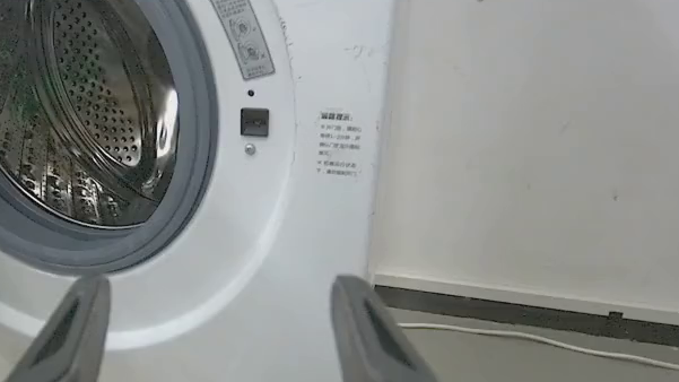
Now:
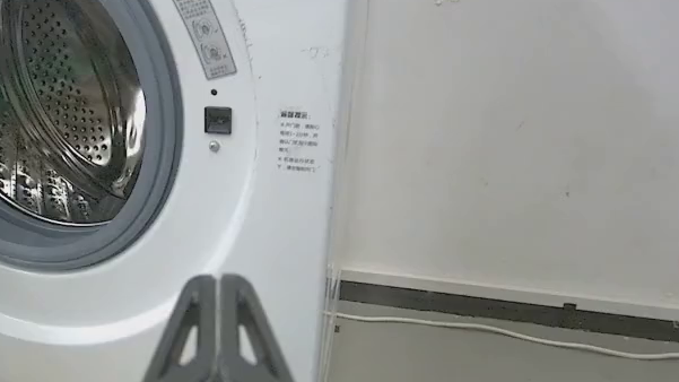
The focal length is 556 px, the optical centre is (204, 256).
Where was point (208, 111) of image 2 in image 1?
[244, 112]
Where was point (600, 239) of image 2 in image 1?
[650, 245]
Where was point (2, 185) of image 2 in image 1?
[33, 187]
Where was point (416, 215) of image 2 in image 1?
[454, 218]
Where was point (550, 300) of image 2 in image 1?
[595, 307]
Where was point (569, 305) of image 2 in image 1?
[615, 314]
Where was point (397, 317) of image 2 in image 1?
[432, 323]
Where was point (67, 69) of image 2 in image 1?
[97, 69]
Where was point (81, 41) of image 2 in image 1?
[113, 41]
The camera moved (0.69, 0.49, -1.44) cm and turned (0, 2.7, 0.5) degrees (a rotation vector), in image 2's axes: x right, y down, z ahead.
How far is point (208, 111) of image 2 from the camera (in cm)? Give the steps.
Same point in image 1: (244, 112)
Lens distortion: small
Corrected for the turn = (244, 112) rotated by (0, -2.7, -0.5) degrees = (216, 112)
Disparity in x = 216 - 208 = 8 px, too small to triangulate
Depth by eye ≈ 44.8 cm
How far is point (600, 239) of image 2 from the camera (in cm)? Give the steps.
Same point in image 1: (650, 245)
Lens distortion: too large to triangulate
Depth by eye ≈ 89.6 cm
